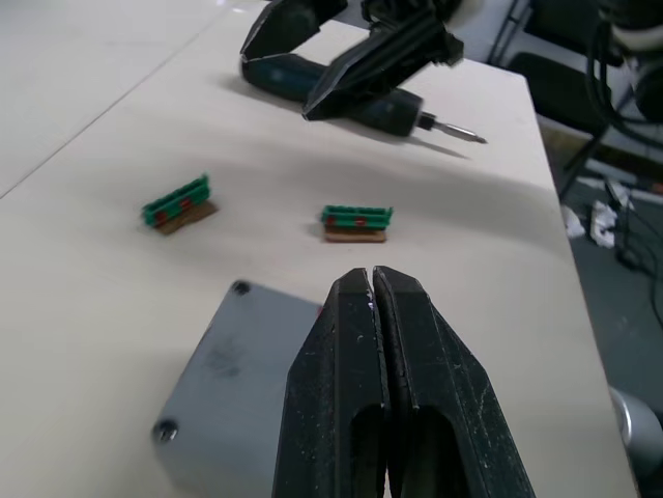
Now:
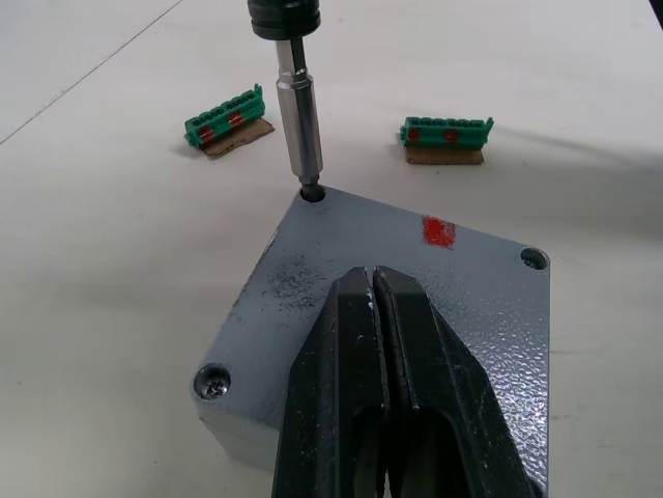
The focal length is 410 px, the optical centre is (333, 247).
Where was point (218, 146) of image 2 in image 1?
[170, 225]
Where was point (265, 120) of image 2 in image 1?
[210, 203]
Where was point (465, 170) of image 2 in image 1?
[372, 246]
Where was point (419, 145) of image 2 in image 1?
[335, 227]
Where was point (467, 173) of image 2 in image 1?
[373, 250]
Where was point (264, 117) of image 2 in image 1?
[210, 200]
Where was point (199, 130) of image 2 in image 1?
[154, 214]
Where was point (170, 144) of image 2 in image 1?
[128, 223]
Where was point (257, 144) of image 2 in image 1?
[203, 223]
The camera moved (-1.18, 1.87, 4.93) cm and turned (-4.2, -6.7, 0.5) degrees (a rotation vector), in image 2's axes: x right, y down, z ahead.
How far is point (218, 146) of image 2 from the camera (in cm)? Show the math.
Match in image 1: (170, 225)
Lens distortion: small
Without the rotation = (170, 225) rotated by (4.2, 6.7, -0.5) degrees = (222, 197)
Shift in y = 197 - 146 = 51 px
Pixels from centre = 197 - 247 = -50 px
Depth = (focal length × move down - pixels from centre × move ahead) / shift = (410 × 1.87 - (-50) × 4.93) / 51 = (766.7 - (-246.5)) / 51 = 1013.2 / 51 = 19.9 cm
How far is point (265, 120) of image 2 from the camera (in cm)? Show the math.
Match in image 1: (210, 203)
Lens distortion: small
Without the rotation = (210, 203) rotated by (4.2, 6.7, -0.5) degrees = (259, 175)
Shift in y = 175 - 120 = 55 px
Pixels from centre = 175 - 247 = -72 px
Depth = (focal length × move down - pixels from centre × move ahead) / shift = (410 × 1.87 - (-72) × 4.93) / 55 = (766.7 - (-354.96)) / 55 = 1121.66 / 55 = 20.4 cm
